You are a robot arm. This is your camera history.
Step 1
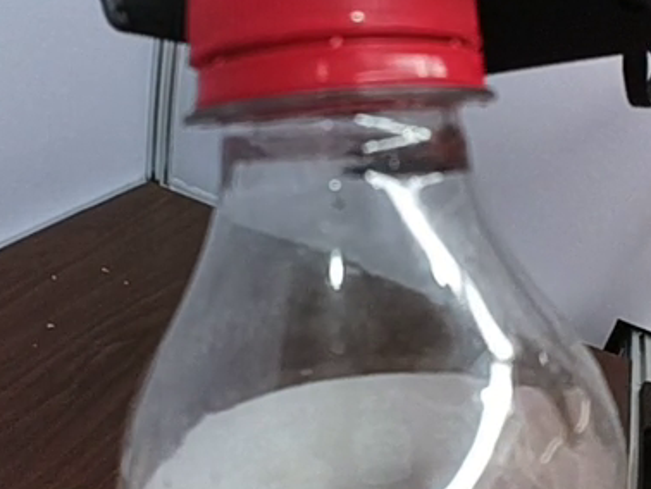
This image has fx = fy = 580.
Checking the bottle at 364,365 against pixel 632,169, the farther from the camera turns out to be pixel 632,169.
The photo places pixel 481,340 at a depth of 5.9cm.
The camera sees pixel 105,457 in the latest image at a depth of 39.9cm.
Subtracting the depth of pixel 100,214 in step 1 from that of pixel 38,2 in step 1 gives -15.2cm.
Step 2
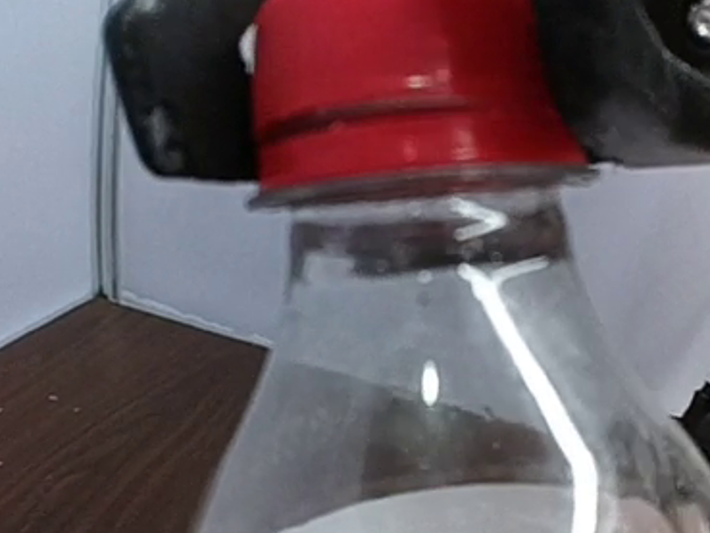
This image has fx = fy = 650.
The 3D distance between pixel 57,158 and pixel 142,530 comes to 49.4cm.
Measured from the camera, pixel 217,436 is 57.8cm away.
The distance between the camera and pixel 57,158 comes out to 75.1cm.
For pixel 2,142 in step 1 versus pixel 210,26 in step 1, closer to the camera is pixel 210,26 in step 1.
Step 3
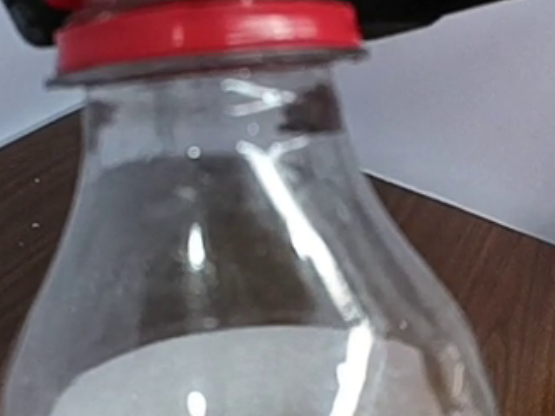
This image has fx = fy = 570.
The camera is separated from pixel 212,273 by 5.2cm.
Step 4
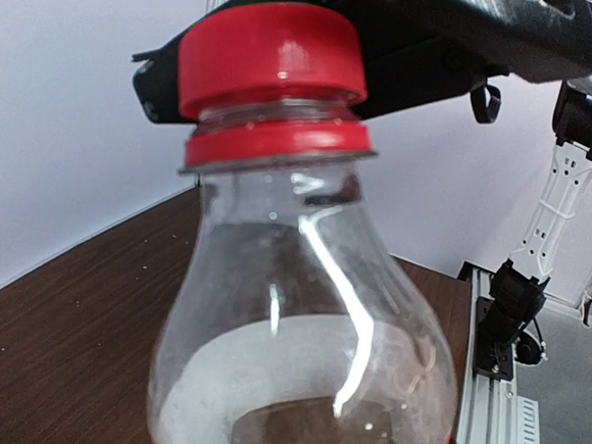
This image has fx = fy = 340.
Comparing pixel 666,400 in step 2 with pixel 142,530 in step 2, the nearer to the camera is pixel 142,530 in step 2.
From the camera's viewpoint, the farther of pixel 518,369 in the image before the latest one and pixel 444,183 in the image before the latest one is pixel 444,183 in the image before the latest one.
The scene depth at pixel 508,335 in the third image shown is 50.7cm.
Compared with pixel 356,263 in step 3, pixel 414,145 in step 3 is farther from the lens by 67.8cm.
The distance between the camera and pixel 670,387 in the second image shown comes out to 66.6cm.
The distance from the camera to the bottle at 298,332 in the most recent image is 5.2cm.
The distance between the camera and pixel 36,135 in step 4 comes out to 45.6cm.
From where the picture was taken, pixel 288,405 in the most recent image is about 4.9cm away.
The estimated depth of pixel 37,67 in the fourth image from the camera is 41.5cm.
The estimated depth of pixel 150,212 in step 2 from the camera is 83.2cm.
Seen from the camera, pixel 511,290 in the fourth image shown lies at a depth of 41.9cm.
